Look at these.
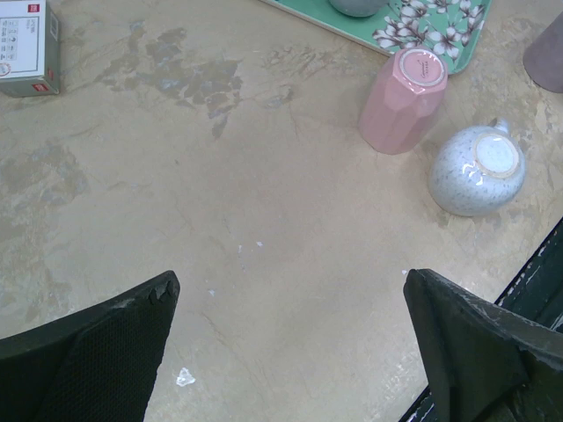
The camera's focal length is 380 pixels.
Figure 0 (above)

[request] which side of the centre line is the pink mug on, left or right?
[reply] right
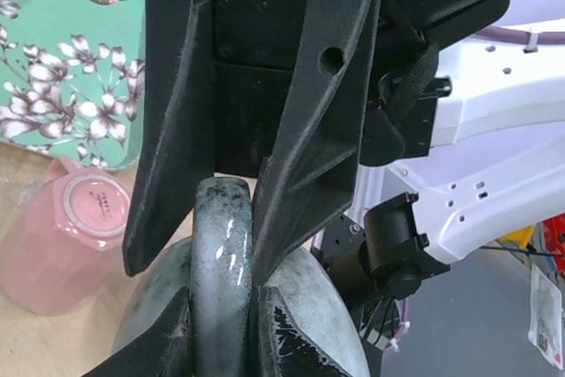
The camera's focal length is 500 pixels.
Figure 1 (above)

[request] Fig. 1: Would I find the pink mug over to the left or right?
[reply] left
